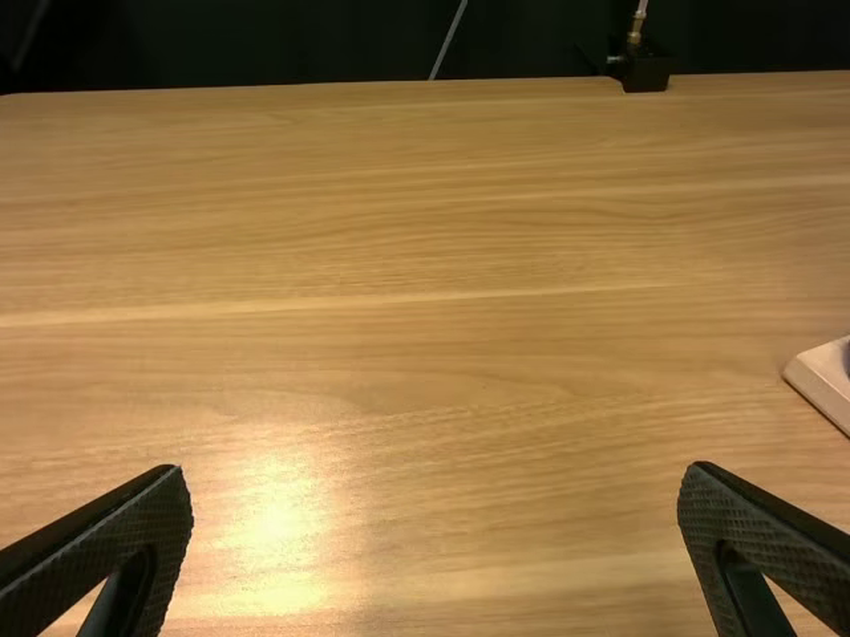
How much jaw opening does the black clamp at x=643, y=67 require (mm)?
About 68 millimetres

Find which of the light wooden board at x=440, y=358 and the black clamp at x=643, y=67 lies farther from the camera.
The black clamp

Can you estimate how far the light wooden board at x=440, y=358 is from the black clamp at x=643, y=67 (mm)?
About 432 millimetres

